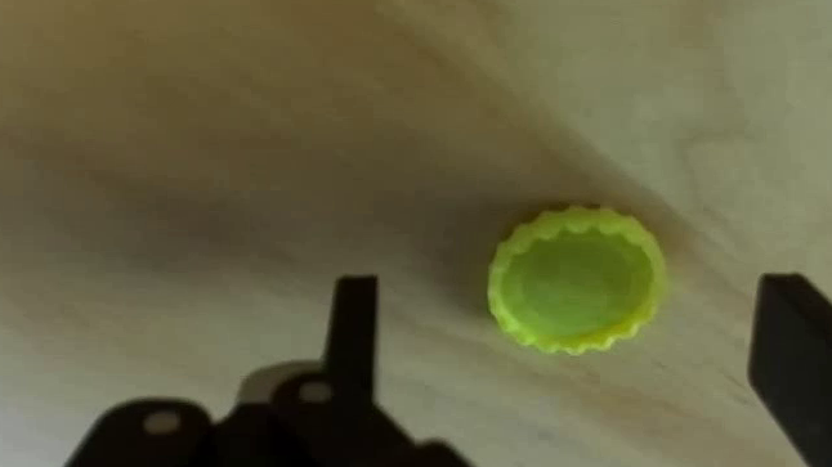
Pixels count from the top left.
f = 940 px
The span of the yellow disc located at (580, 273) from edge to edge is 32 mm.
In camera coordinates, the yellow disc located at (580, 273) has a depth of 168 mm.
